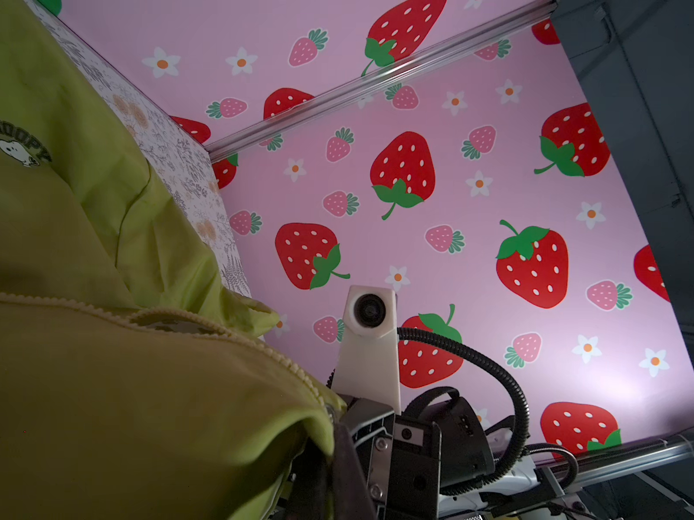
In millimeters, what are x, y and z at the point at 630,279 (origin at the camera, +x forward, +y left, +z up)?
(699, -642, -43)

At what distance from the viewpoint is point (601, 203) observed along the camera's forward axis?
28.12 inches

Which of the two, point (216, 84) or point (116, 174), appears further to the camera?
point (216, 84)

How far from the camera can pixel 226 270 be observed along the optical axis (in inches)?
24.09

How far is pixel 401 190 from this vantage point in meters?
0.752

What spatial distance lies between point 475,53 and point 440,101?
0.136 meters

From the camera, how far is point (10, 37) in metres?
0.222

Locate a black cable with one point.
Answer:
(489,369)

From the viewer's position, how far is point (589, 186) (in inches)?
28.31

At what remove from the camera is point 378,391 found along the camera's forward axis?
193 mm

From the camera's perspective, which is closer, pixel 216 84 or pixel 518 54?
pixel 216 84

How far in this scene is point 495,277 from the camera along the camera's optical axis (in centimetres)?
72.0

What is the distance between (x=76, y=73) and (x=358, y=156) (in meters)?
0.583

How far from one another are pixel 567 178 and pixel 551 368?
42.1 centimetres

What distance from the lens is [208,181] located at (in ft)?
2.196

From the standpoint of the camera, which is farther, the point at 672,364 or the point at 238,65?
the point at 672,364

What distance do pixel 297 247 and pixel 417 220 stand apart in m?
0.315

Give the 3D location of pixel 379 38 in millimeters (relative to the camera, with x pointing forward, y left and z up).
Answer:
(664, -69, 453)
